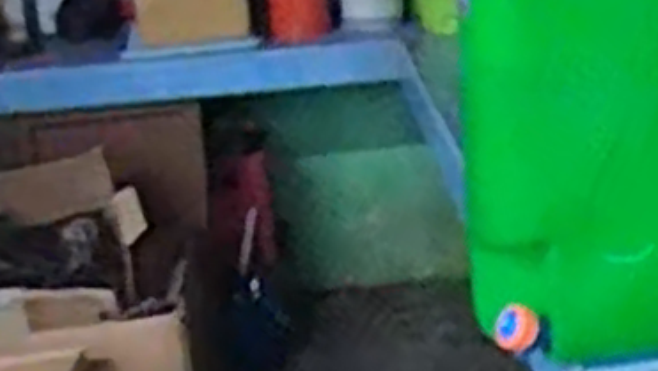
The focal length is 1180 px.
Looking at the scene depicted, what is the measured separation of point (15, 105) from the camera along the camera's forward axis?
2364 mm

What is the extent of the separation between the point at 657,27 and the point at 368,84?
1.762 m

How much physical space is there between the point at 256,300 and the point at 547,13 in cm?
188.2

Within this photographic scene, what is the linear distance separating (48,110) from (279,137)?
531 mm

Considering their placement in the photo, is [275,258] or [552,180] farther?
[275,258]

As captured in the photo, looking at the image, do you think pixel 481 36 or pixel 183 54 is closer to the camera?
pixel 481 36

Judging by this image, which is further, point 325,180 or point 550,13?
point 325,180

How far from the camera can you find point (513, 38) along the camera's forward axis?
3.048 ft

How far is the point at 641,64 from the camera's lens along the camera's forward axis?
2.915ft

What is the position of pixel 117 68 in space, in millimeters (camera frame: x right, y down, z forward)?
(-420, -236, 2416)

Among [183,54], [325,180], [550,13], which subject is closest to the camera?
[550,13]

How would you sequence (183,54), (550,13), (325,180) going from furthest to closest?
(325,180)
(183,54)
(550,13)

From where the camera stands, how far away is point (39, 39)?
274.1 centimetres

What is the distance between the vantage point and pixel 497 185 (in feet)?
3.248

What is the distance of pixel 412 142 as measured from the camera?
2.842 m

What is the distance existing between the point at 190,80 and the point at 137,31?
0.543ft

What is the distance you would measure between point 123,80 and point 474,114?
1.583 meters

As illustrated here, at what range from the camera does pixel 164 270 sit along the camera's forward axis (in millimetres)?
2345

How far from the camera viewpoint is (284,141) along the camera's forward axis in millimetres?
2728

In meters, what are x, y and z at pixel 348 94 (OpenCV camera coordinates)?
(0.044, -0.207, 2.707)

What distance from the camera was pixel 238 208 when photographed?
274.2 cm

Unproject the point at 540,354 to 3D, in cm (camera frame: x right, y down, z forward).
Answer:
(18.1, 14.5, 101.5)

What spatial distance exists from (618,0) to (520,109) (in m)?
0.123
